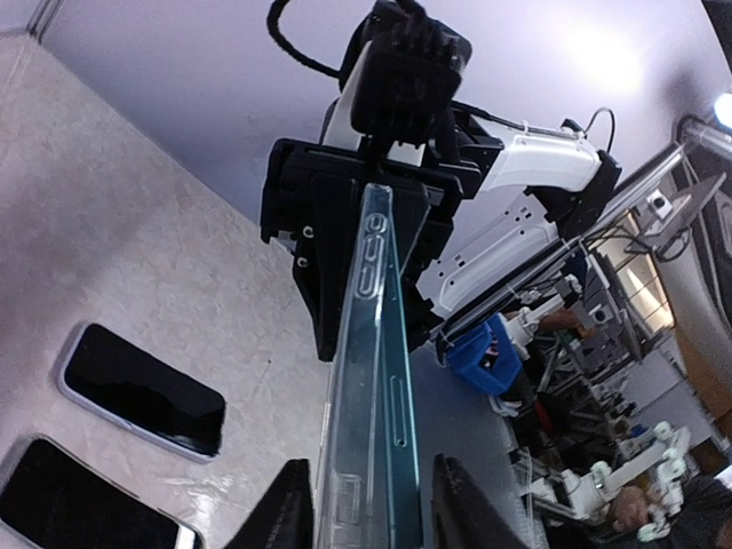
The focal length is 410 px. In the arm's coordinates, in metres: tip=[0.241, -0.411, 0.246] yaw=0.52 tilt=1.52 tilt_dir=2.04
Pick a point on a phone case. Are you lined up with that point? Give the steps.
Phone case: pixel (66, 391)
Going straight down, the gripper lands at: (372, 475)
Gap right in the picture ~ -0.088 m
Gap up in the picture ~ 0.104 m
Picture right, in the arm's axes = (cos(yaw), sin(yaw)) = (cos(0.52), sin(0.52)) = (0.868, 0.497)
Picture up, in the arm's axes = (-sin(yaw), cos(yaw)) = (-0.497, 0.868)
Move = gap right * picture right + gap up * picture up = -0.088 * (0.868, 0.497) + 0.104 * (-0.497, 0.868) = (-0.128, 0.047) m
Goal = tip + move = (0.241, -0.411) + (-0.128, 0.047) = (0.113, -0.364) m
Distance to move = sqrt((-0.128)**2 + 0.047**2) = 0.136 m
Lined up (within 0.02 m)? 0.136 >= 0.02, so no
